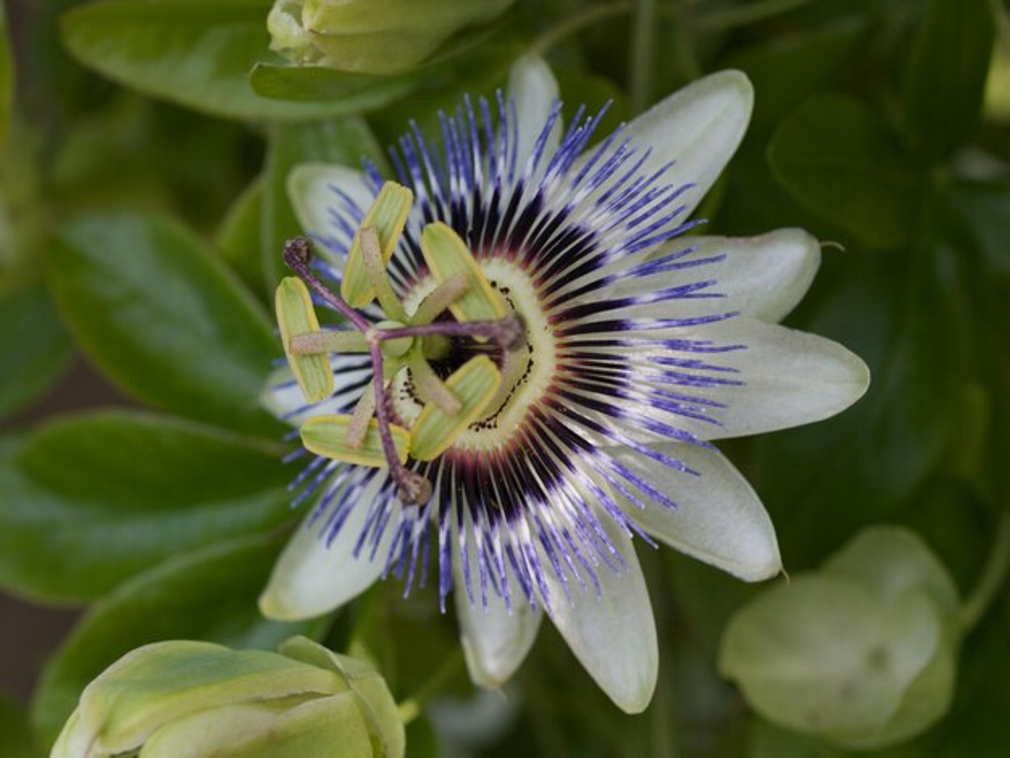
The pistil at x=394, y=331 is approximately 3 centimetres in width.
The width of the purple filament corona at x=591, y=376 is 6 centimetres.
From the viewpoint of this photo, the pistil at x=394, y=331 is 25 centimetres away.
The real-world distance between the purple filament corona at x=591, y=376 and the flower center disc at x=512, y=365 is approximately 1 centimetre.
